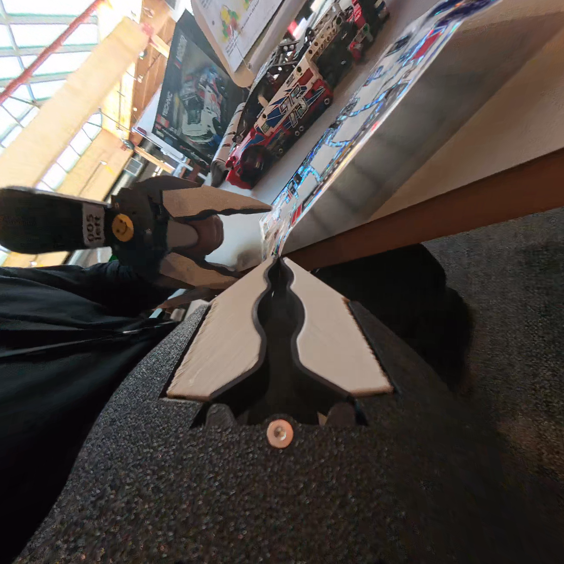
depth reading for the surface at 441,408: 6.1 centimetres
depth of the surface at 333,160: 18.1 centimetres
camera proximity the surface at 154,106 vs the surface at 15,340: the surface at 15,340
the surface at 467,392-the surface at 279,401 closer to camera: the surface at 279,401
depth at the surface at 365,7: 23.2 centimetres
